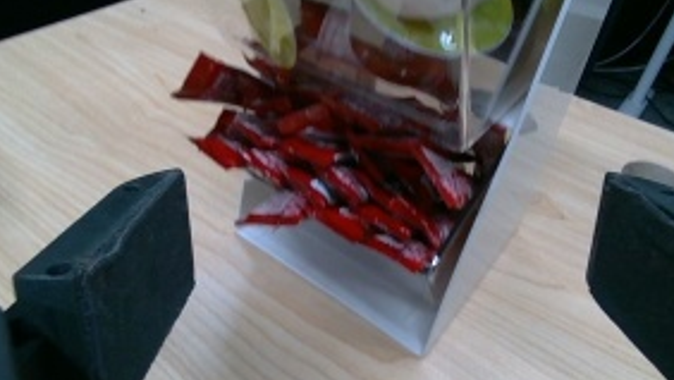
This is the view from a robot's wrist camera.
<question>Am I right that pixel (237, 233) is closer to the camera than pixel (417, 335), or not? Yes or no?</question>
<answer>no</answer>
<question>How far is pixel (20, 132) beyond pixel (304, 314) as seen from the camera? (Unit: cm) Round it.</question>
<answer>My estimate is 10 cm.</answer>
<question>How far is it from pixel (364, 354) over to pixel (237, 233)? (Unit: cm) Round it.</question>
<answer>Roughly 11 cm.</answer>
